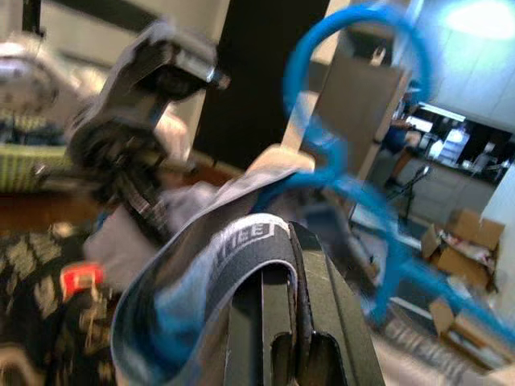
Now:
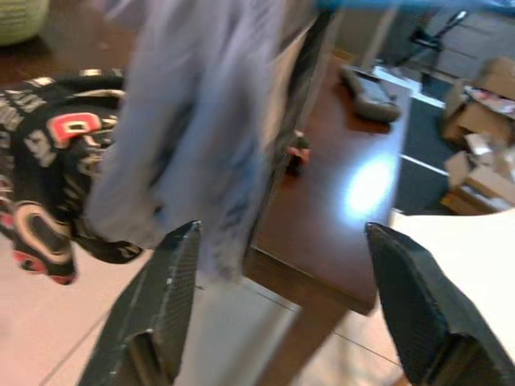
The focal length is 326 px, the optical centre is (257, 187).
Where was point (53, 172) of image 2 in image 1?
[52, 321]
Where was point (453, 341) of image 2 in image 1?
on the gripper
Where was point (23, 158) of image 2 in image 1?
[26, 308]
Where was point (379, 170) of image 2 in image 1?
hidden
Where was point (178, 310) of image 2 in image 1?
on the gripper
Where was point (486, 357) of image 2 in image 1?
on the gripper
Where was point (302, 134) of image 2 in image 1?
hidden
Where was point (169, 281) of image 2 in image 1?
on the gripper
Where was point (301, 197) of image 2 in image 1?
hidden
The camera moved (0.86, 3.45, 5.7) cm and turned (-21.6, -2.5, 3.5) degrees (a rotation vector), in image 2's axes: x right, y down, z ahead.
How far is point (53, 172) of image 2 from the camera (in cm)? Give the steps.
Match in image 1: (52, 321)
Lens distortion: small
Without the rotation = (52, 321) rotated by (21.6, 2.5, -3.5) degrees = (91, 200)
Shift in x = 91 - 53 = 38 px
Pixels from centre = 91 - 257 = -166 px
Depth = (focal length * move right - pixels from centre * move ahead) / shift = (326 * 0.86 - (-166) * 5.7) / 38 = (280.36 - (-946.2)) / 38 = 1226.56 / 38 = 32.3 cm
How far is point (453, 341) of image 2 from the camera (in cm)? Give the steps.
Match in image 1: it moves with the camera, so can't triangulate
Depth ≈ 6.8 cm
